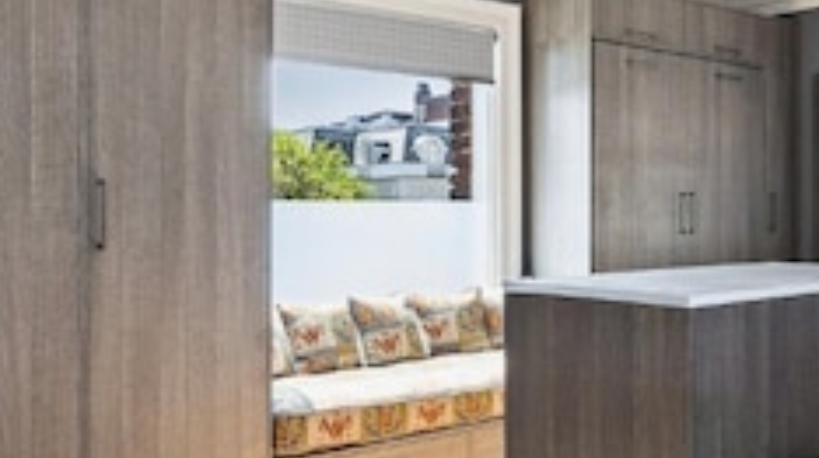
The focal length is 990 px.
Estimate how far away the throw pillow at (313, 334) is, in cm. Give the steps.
Edges: (280, 333), (358, 333)
Real span ≈ 33.4 cm
Apparent span = 358 - 280 = 78 px
Distance from the camera = focal length * real span / apparent span = 990 * 33.4 / 78 = 423.9 cm
